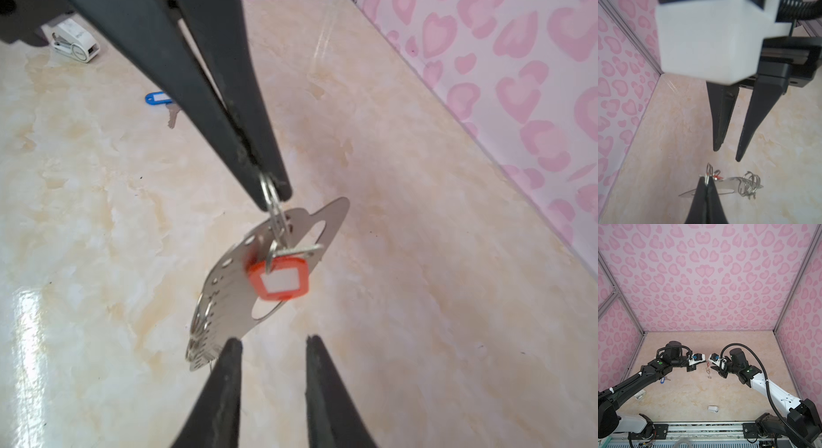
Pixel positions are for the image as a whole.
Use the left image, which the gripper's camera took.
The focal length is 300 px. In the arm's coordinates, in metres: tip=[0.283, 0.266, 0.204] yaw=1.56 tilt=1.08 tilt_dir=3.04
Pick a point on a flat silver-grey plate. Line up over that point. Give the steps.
Flat silver-grey plate: pixel (236, 284)
Spot straight below the gripper: (233, 386)
Offset right in the picture ≈ -0.010 m
Offset up in the picture ≈ 0.025 m
Picture right, in the arm's axes = (cos(yaw), sin(yaw)) = (cos(1.56), sin(1.56)) = (0.011, 1.000)
Picture up, in the arm's axes = (-sin(yaw), cos(yaw)) = (-1.000, 0.011)
Move = offset right × picture right + offset up × picture up = -0.010 × (0.011, 1.000) + 0.025 × (-1.000, 0.011) = (-0.025, -0.010) m
New position = tip + move = (0.283, 0.266) + (-0.025, -0.010) = (0.258, 0.256) m
Distance to move = √((-0.025)² + (-0.010)²) = 0.027 m
Lined up already (within 0.02 m)? 0.027 ≥ 0.02, so no
